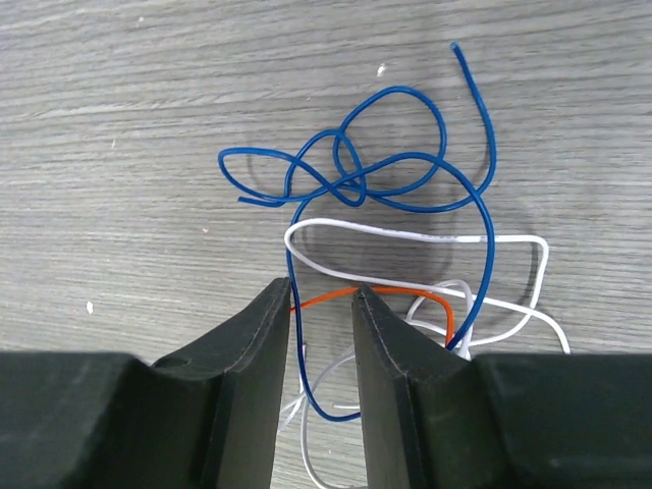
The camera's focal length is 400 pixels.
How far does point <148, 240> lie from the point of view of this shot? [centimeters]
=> 17.3 cm
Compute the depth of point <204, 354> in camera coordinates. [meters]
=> 0.080 m
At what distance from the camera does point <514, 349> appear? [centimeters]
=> 14.1 cm
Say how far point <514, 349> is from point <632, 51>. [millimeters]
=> 98 mm
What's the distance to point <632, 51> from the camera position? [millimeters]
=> 109 mm
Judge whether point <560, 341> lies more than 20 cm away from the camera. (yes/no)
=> no
